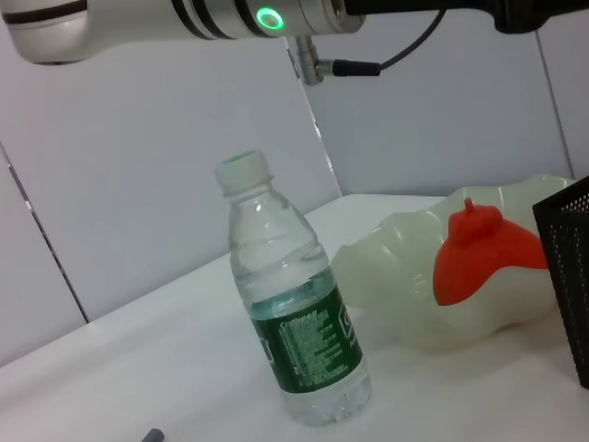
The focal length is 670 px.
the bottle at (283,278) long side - 17.6 centimetres.
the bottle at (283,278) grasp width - 5.6 centimetres.
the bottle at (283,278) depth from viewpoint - 39.8 centimetres.
